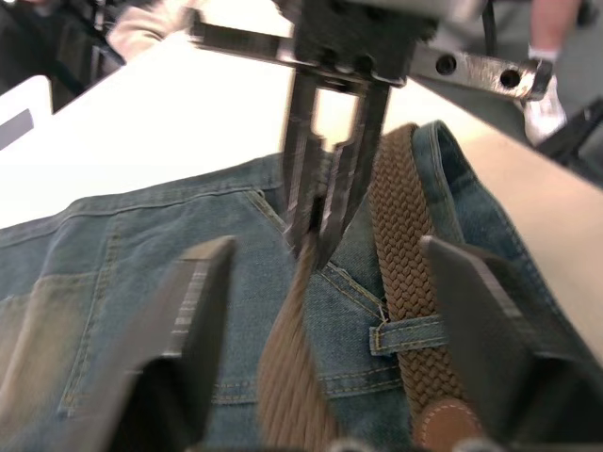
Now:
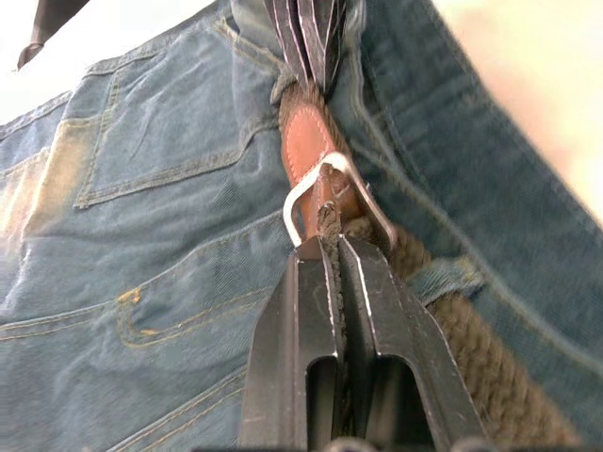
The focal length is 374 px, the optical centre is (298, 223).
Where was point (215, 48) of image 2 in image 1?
[248, 223]
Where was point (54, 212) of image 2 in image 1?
[29, 414]
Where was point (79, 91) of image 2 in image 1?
[67, 237]
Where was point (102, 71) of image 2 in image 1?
[97, 211]
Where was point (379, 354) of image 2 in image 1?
on the gripper
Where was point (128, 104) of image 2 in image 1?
[135, 269]
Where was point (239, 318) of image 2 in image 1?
out of view
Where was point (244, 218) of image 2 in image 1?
out of view
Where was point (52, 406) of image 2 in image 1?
out of view
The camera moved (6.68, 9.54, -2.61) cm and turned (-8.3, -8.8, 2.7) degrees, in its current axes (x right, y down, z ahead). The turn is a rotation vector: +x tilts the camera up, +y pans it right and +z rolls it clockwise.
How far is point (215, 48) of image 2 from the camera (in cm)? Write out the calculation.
Match in image 1: (248, 223)
Lens distortion: small
Without the rotation = (248, 223) rotated by (8.3, 8.8, -2.7) degrees = (304, 170)
Shift in y = 170 − 48 = 122 px
Pixels from centre = 170 − 223 = -53 px
Depth = (focal length × move down − pixels from centre × move ahead) / shift = (374 × 9.54 − (-53) × (-2.61)) / 122 = (3567.96 − 138.33) / 122 = 3429.63 / 122 = 28.1 cm
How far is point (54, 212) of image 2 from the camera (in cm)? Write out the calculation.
Match in image 1: (29, 414)
Lens distortion: small
Without the rotation = (29, 414) rotated by (8.3, 8.8, -2.7) degrees = (127, 346)
Shift in y = 346 − 212 = 134 px
Pixels from centre = 346 − 223 = 123 px
Depth = (focal length × move down − pixels from centre × move ahead) / shift = (374 × 9.54 − 123 × (-2.61)) / 134 = (3567.96 − (-321.03)) / 134 = 3888.99 / 134 = 29.0 cm
